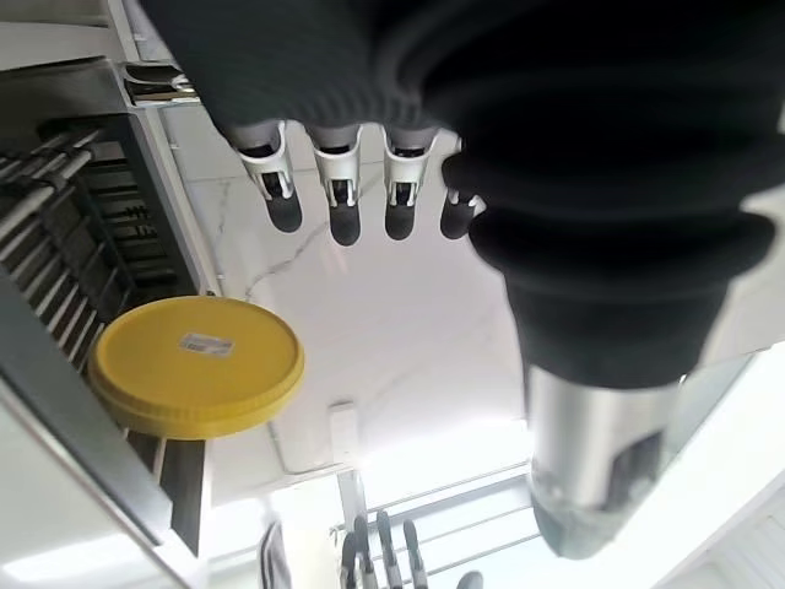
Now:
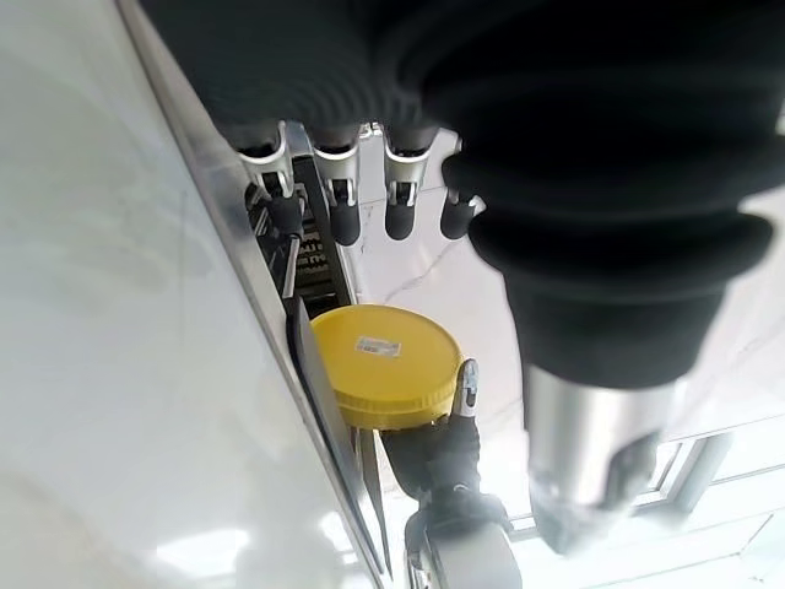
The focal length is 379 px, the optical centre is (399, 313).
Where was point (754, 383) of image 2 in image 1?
hidden
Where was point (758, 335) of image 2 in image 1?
hidden
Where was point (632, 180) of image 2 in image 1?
on the gripper
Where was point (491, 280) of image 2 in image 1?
[364, 268]
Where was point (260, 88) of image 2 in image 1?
on the gripper
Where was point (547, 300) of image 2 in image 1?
on the gripper
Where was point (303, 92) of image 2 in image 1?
on the gripper
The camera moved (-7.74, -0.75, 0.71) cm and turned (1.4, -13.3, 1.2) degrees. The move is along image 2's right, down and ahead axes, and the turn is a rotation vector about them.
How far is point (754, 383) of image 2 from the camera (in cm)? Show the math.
Same point in image 1: hidden, so can't triangulate
Depth ≈ 101.2 cm
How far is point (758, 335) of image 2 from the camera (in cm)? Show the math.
Same point in image 1: hidden, so can't triangulate
Depth ≈ 91.0 cm
